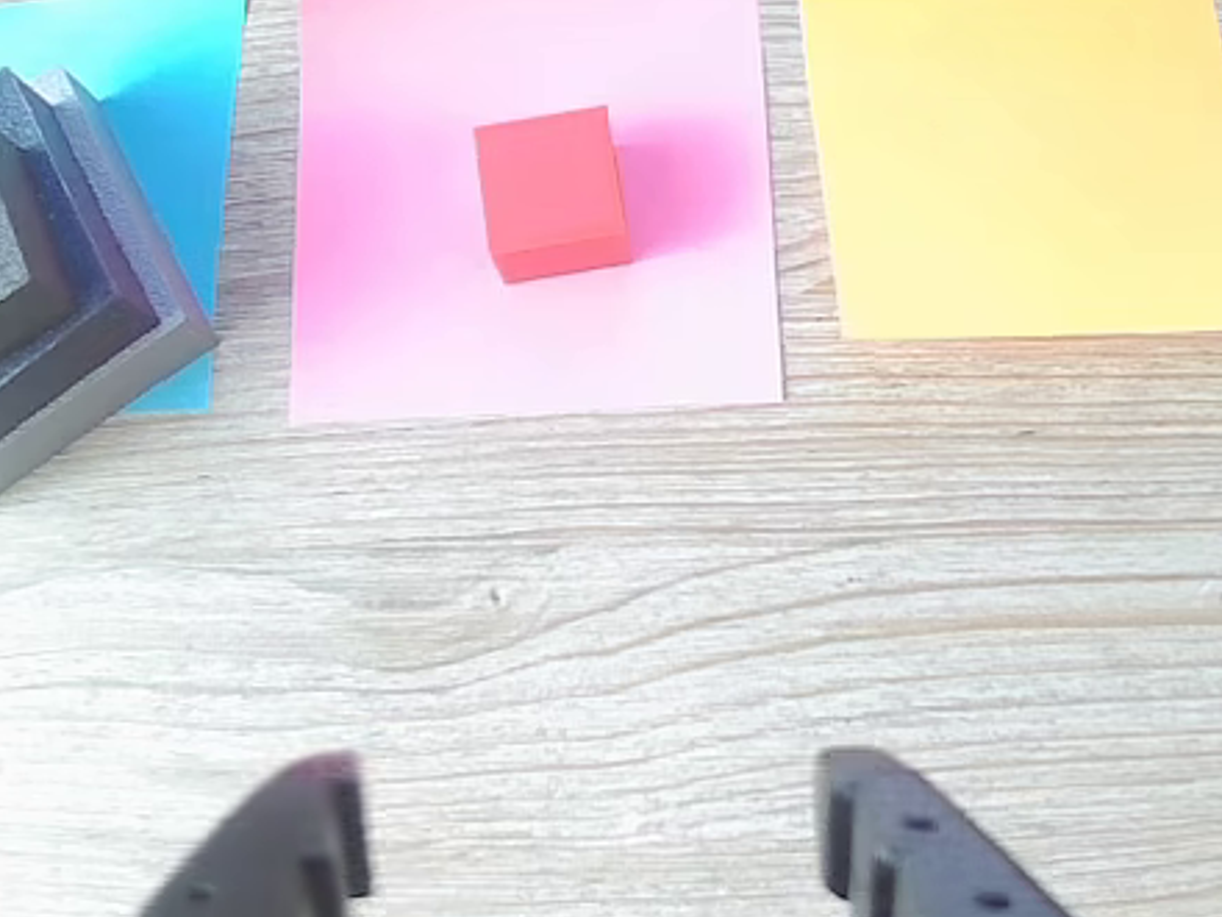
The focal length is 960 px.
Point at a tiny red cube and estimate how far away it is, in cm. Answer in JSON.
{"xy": [551, 190], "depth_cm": 32.0}
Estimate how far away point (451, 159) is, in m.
0.354
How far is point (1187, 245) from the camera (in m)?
0.338
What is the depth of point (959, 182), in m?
0.345
